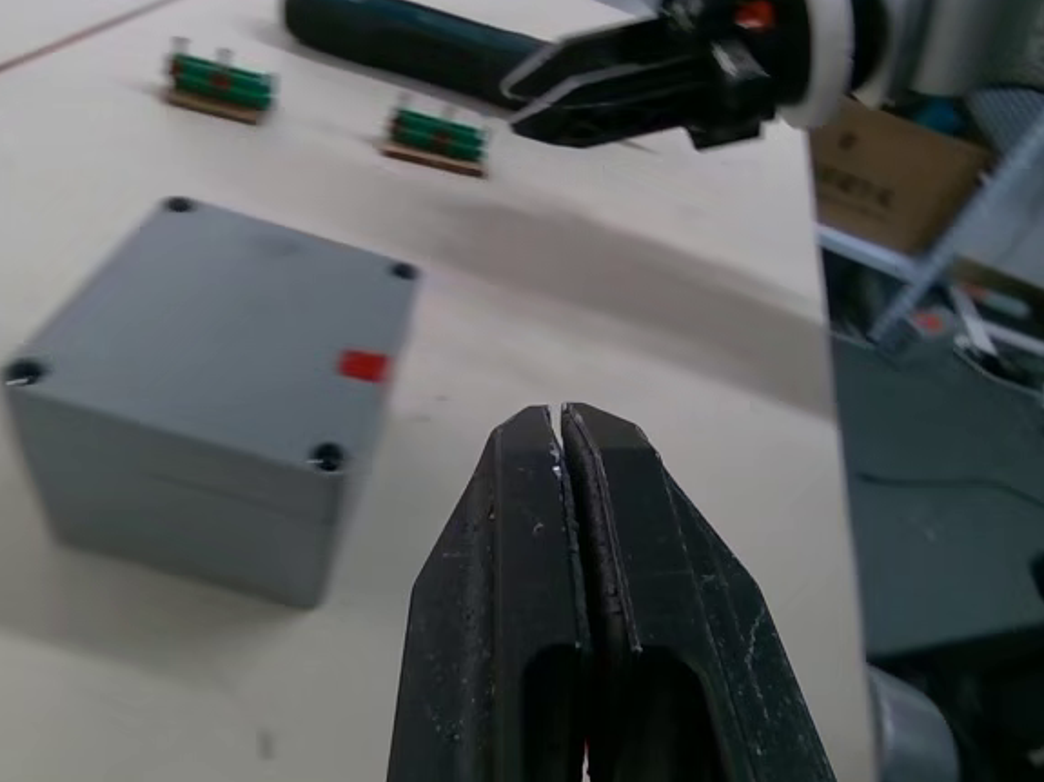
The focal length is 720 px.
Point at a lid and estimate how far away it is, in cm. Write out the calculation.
Pixel: (233, 293)
Edge pixels: (81, 291), (390, 372)
Size in pixels = sqrt((390 - 81)^2 + (372 - 291)^2) = 319 px
True size: about 7.1 cm
Distance = focal length * true size / size in pixels = 720 * 7.1 / 319 = 16.0 cm
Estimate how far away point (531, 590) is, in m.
0.06
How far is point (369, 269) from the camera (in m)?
0.19
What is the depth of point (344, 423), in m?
0.15
